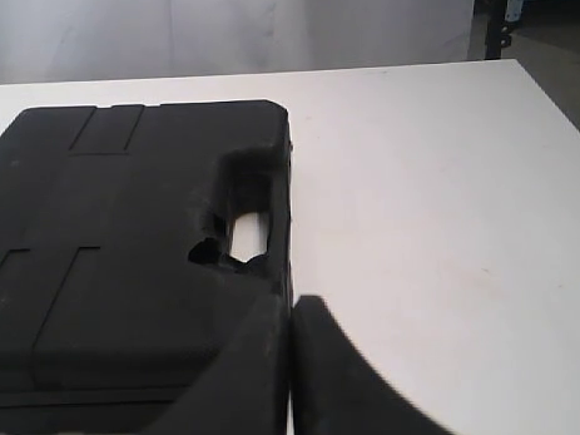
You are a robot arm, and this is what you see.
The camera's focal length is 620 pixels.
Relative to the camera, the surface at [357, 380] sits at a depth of 8 cm.
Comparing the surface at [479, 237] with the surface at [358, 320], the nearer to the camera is the surface at [358, 320].
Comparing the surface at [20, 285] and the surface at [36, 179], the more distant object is the surface at [36, 179].
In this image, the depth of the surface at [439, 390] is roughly 33 cm.
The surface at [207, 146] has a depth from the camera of 43 cm.
